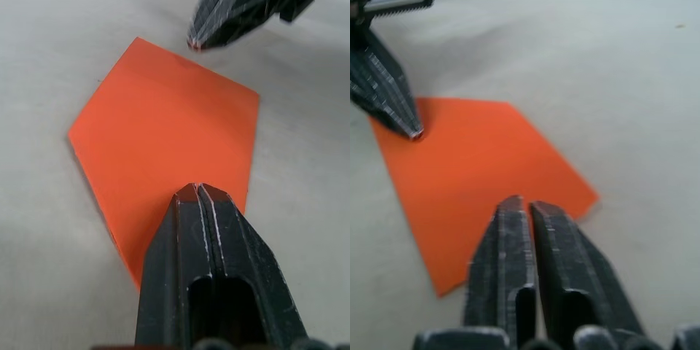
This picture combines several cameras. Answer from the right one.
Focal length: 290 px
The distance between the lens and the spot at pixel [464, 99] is 6.0 inches.
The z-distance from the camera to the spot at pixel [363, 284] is 3.9 inches.
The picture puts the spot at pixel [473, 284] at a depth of 2.4 inches.
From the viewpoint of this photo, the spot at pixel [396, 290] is 3.8 inches away.
